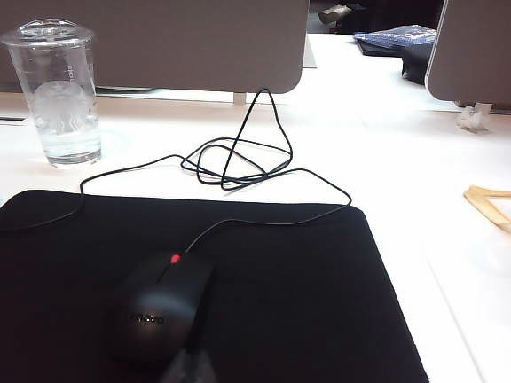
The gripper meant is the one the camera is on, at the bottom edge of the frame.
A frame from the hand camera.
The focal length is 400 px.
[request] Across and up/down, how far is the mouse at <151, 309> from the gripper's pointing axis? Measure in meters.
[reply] Left by 0.045 m / down by 0.105 m
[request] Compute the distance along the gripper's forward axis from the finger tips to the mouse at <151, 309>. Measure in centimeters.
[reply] Approx. 12.2 cm
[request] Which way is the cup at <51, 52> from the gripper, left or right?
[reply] Left
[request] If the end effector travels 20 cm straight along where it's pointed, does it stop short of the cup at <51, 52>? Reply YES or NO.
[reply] YES
